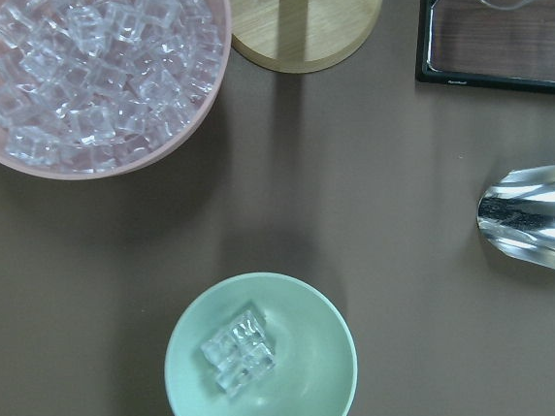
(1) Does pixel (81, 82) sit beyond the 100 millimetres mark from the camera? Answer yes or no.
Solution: yes
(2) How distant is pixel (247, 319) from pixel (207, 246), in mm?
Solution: 66 millimetres
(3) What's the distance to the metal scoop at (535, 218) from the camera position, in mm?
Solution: 332 millimetres
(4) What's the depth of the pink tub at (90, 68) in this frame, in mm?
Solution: 327 millimetres
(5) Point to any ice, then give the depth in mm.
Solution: (240, 349), 341 millimetres
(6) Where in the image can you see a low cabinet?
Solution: This photo doesn't show any low cabinet.
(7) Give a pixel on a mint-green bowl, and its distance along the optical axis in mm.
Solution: (317, 382), 330 millimetres
